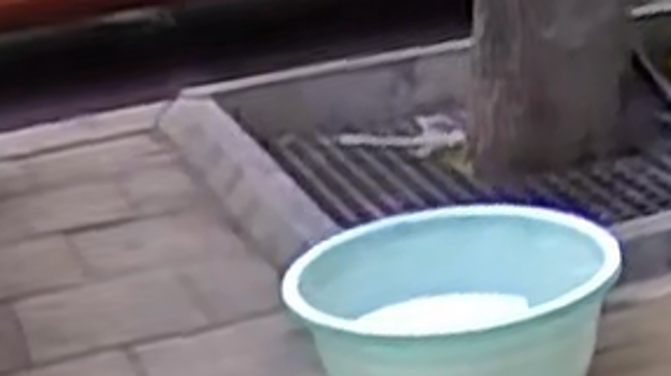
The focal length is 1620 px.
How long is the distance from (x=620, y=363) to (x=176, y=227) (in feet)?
2.520

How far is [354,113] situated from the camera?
2844 millimetres

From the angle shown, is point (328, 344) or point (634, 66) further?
point (634, 66)

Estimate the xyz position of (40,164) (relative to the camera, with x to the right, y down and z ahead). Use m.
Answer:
(-0.487, -0.038, 2.691)

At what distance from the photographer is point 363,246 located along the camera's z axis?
179.7cm

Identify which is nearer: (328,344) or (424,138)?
(328,344)

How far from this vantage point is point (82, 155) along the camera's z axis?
2723 mm

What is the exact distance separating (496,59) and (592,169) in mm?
231

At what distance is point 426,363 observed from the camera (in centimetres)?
160.2

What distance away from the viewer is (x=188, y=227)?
91.08 inches

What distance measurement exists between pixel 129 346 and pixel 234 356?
0.150 meters

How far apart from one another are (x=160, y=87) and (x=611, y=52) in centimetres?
85.8

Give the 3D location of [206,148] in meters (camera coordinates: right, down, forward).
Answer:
(-0.199, -0.061, 2.511)

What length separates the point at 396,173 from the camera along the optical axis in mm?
2593

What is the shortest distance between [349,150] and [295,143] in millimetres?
207

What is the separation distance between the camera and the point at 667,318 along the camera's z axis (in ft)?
6.182

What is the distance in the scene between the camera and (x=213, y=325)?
1983 mm

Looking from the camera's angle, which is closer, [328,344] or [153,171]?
[328,344]

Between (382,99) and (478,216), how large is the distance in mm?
999

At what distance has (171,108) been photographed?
273.4cm

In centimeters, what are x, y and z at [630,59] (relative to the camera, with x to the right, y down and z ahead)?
(48.0, -20.9, 263.5)
